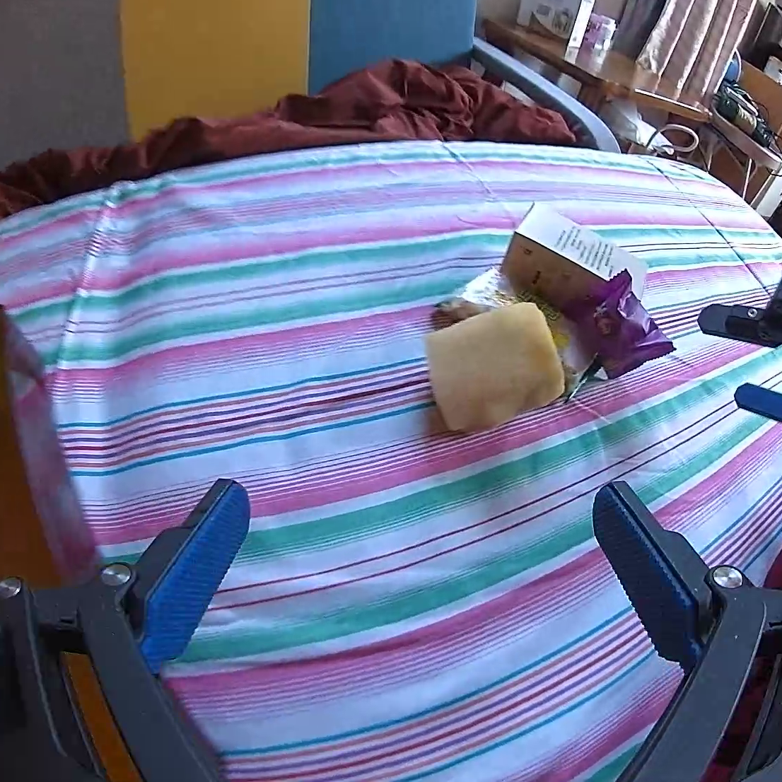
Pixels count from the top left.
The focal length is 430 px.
With the wrist camera held in place, toward which side should the purple packet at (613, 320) be moved to centre it horizontally in the image?
Answer:
left
Does the yellow sponge have a width smaller than 90 millimeters?
Answer:
Yes
To get to the storage box at (573, 8), which way along the depth axis does the purple packet move, closer to the camera or farther from it?
Answer:
farther
Would a person carrying the dark red cloth at (393, 100) over to the storage box at (573, 8) have to move it toward the right or the left side of the photo?
Answer:
right
Looking at this image, is the yellow sponge placed to the right or the left of the purple packet?
Answer:
left
Hey, in this wrist-cam shot, is the yellow sponge down or up from the dark red cloth at (393, 100)?
Answer:
down
The storage box at (573, 8) doesn't move. Which direction in the frame, up or down, does the yellow sponge have to travel to reach it?
Answer:
up
To end up at the storage box at (573, 8), does the yellow sponge have to move farther from the camera or closer to it?
Answer:
farther
